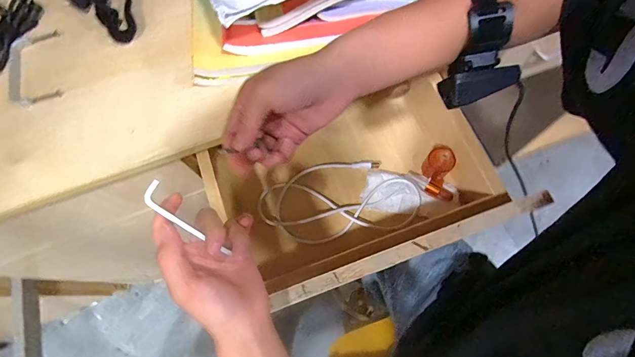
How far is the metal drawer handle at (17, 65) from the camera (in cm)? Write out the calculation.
Edge pixels: (25, 36), (26, 107)
Physical span ≈ 9.0 cm
Span in the image = √((26 − 25)² + (107 − 36)²) = 71 px
Focal length ≈ 340 px
Depth = focal length × physical span ÷ span in the image = 340 × 9.0 ÷ 71 = 43.1 cm
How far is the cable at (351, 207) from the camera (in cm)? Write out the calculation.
Edge pixels: (260, 217), (424, 186)
Physical span ≈ 24.2 cm
Span in the image = √((424 − 260)² + (217 − 186)²) = 167 px
Depth = focal length × physical span ÷ span in the image = 340 × 24.2 ÷ 167 = 49.3 cm
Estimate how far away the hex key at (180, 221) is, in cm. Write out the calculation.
Edge pixels: (153, 180), (229, 255)
Physical span ≈ 9.7 cm
Span in the image = √((229 − 153)² + (255 − 180)²) = 107 px
Depth = focal length × physical span ÷ span in the image = 340 × 9.7 ÷ 107 = 30.8 cm
